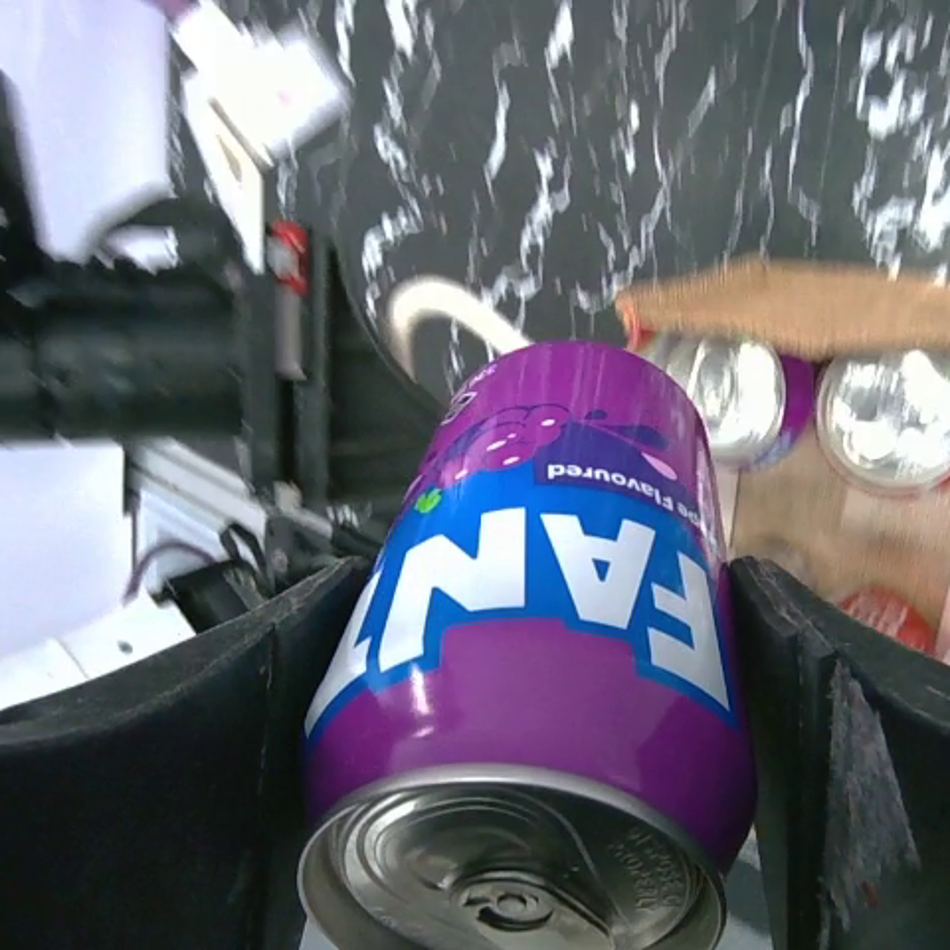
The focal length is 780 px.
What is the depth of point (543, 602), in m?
0.099
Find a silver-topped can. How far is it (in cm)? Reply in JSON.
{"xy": [897, 414], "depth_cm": 26.7}
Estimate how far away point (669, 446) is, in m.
0.143
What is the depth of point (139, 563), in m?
0.781
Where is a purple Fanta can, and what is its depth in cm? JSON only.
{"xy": [533, 766], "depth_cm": 8.4}
